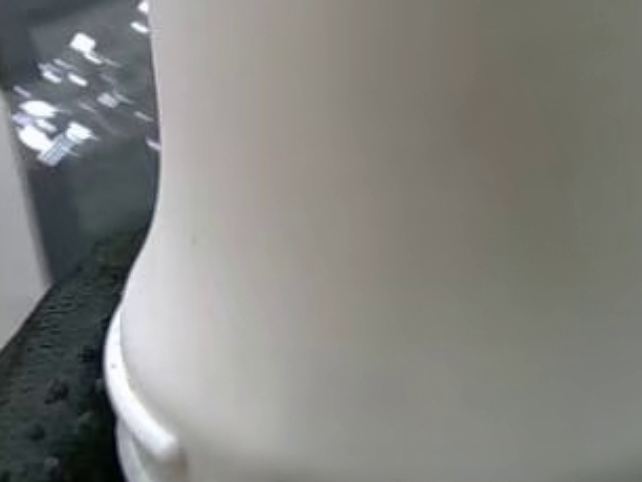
Q: Would you say the spot at [161, 302] or the spot at [121, 184] is farther from the camera? Tell me briefly.
A: My answer is the spot at [121, 184].
Q: Where along the depth axis is the spot at [175, 270], counting from the camera? Measure in cm. Tell me briefly.
A: Estimated at 6.2 centimeters.
Q: What distance is the spot at [196, 131] from the camera at? Measure in cm. Tell me briefly.
A: Depth: 6.1 centimeters.
Q: Work out how far the spot at [150, 314] is from the camera's viewpoint. Measure in cm. Tell me briefly.
A: Depth: 6.4 centimeters.
Q: How far is the spot at [15, 436] from me, looking through this camera? Measure in cm. Tell me briefly.
A: It's roughly 6.1 centimeters from the lens.
Q: Could you estimate how far the spot at [502, 384] is from the camera? Measure in cm. Tell me briefly.
A: It's roughly 5.7 centimeters from the lens.
